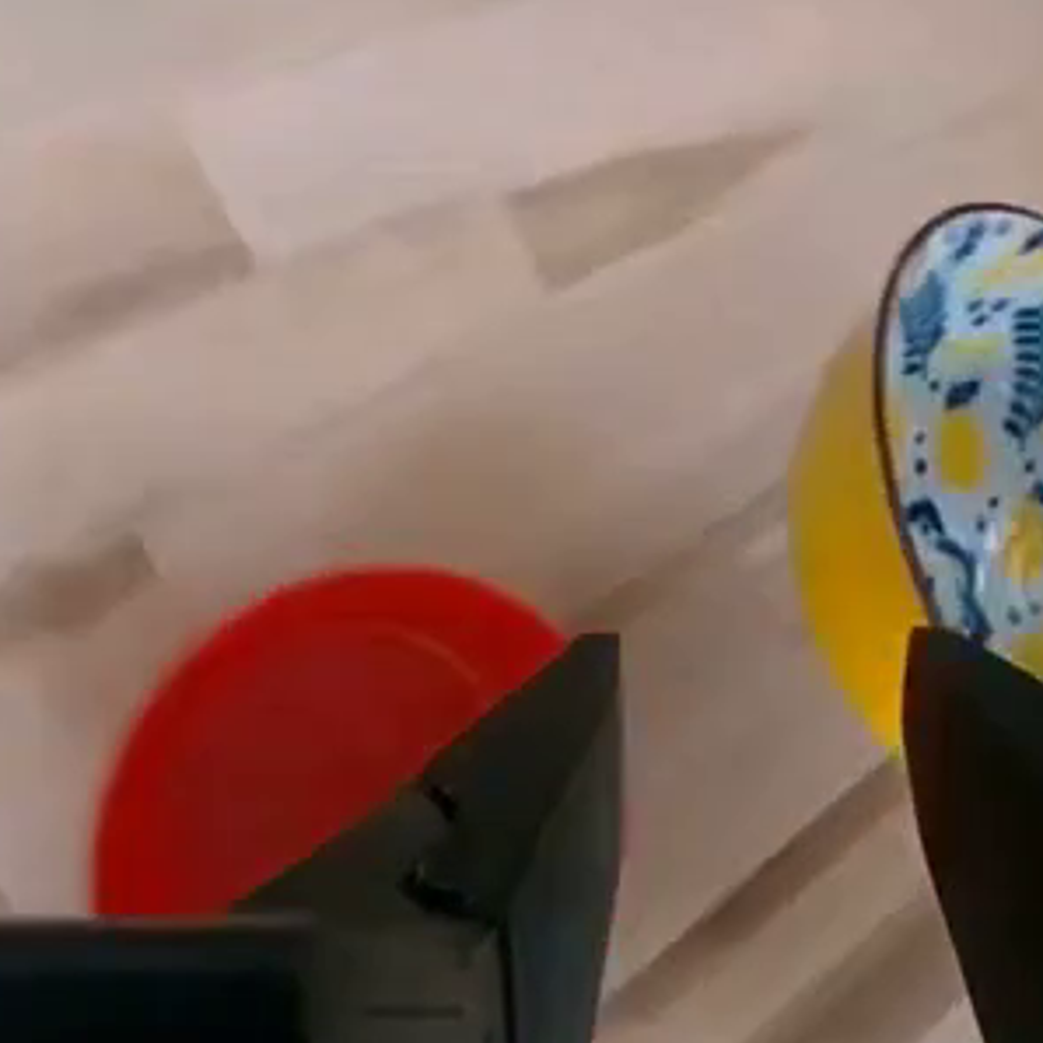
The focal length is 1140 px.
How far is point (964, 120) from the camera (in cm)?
41.2
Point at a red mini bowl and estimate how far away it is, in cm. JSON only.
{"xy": [316, 740], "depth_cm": 28.5}
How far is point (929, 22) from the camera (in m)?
0.41
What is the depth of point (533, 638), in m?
0.27
